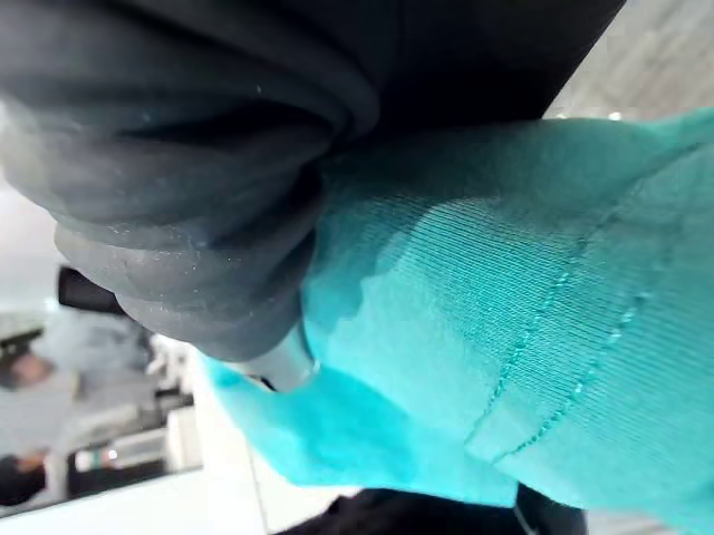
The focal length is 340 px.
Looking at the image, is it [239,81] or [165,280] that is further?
[165,280]

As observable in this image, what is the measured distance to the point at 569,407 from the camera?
0.180 ft

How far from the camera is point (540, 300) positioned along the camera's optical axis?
2.16 inches

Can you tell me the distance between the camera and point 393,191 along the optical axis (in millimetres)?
69

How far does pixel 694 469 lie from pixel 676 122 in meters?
0.060

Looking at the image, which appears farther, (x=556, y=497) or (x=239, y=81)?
(x=556, y=497)

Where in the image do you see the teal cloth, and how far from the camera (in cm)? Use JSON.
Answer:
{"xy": [513, 302], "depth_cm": 5.7}

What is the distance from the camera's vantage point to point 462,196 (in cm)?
6.4

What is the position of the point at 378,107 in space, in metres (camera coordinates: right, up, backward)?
(0.005, 0.031, -0.059)

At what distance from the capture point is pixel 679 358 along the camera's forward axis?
0.154 feet

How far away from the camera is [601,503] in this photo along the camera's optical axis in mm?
60

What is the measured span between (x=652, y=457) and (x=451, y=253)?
0.044 meters

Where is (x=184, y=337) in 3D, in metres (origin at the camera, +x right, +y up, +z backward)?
(-0.040, -0.013, -0.082)

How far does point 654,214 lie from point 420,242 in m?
0.036

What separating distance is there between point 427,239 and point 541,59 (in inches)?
1.79

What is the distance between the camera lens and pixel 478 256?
59mm

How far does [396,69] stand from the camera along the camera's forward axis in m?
0.065
